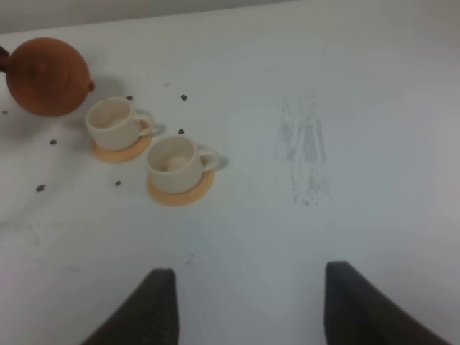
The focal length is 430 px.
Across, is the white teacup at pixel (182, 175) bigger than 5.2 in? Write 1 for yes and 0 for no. 0
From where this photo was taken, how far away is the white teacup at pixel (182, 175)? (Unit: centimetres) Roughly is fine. 43 cm
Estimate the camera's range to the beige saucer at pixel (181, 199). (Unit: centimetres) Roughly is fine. 45 cm
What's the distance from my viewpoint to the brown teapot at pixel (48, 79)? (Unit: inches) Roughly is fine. 17 in
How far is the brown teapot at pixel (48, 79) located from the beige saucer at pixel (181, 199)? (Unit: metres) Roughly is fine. 0.18 m
